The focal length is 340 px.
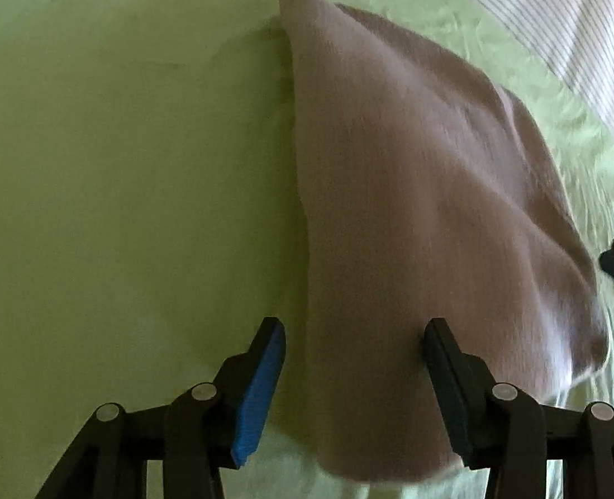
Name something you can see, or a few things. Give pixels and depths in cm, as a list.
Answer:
- green bedsheet (82, 169): 14.4 cm
- pinkish sweater (417, 197): 13.3 cm

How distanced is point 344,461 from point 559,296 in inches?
5.93

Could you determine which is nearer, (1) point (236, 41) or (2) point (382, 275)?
(2) point (382, 275)

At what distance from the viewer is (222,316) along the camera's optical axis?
14.9 centimetres

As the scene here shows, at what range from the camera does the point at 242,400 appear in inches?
3.04

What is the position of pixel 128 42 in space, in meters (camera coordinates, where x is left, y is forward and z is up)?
(0.120, 0.169, 0.128)

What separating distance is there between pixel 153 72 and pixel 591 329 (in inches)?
12.40

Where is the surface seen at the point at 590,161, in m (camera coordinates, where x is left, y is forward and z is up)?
(-0.438, 0.390, 0.137)

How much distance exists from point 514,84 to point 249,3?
1.050 feet

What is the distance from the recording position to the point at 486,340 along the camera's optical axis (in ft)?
0.41

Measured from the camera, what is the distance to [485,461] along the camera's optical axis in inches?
2.38

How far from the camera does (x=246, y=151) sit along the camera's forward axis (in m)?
0.18

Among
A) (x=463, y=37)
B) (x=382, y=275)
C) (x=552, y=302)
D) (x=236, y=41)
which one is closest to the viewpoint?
(x=382, y=275)

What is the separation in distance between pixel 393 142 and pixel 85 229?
0.478 feet

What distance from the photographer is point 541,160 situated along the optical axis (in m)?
0.20

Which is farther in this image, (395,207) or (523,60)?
(523,60)

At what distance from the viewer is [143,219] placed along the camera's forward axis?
14.9 centimetres

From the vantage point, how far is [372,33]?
18.7 cm
